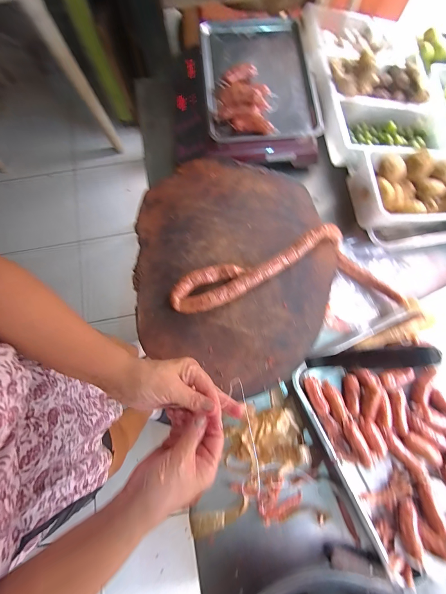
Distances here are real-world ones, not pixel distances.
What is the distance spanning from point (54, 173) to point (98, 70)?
517 mm

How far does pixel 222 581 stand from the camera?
0.515 metres

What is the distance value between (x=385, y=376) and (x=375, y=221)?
1.029 ft

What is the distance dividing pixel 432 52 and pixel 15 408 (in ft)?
3.582

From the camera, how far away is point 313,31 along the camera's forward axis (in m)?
0.611

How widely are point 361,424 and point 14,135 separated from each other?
1.871m

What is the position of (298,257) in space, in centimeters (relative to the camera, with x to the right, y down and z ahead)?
(14.0, -7.5, 51.0)

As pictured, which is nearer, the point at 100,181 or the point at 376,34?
the point at 376,34

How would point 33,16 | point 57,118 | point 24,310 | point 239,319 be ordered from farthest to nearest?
1. point 57,118
2. point 33,16
3. point 239,319
4. point 24,310

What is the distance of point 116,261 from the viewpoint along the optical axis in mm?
1303

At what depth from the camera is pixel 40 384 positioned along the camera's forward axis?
0.383 metres

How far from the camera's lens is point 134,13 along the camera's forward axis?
3.155ft

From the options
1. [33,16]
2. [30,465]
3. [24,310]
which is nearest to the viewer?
[24,310]

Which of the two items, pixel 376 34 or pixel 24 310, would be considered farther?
pixel 376 34

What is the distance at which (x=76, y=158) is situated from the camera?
1.393 m

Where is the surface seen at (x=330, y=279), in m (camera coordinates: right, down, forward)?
(0.205, -0.034, 0.523)

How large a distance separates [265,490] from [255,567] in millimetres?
121

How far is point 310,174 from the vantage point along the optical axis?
2.194 ft

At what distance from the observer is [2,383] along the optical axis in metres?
0.253

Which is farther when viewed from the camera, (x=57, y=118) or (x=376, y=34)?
(x=57, y=118)

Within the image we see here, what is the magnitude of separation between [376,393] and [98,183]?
1470 mm

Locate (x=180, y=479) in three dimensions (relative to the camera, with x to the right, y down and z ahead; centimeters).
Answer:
(-4.3, 18.8, 30.4)

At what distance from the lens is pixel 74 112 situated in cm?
136.8
